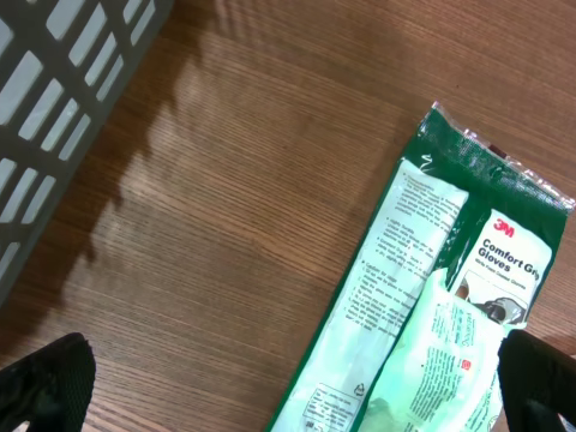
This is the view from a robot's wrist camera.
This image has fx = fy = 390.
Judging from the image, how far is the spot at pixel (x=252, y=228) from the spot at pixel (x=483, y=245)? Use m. The distance is about 0.158 m.
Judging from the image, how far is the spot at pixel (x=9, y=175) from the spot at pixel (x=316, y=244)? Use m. The distance is about 0.173 m.
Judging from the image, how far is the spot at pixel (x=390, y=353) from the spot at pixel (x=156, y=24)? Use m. The distance is about 0.257 m.
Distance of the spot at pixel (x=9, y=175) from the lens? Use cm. Close to 16.0 cm.
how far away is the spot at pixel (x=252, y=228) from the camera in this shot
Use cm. Somewhere near 26.1 cm.
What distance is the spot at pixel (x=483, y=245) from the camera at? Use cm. Somewhere near 26.4 cm.
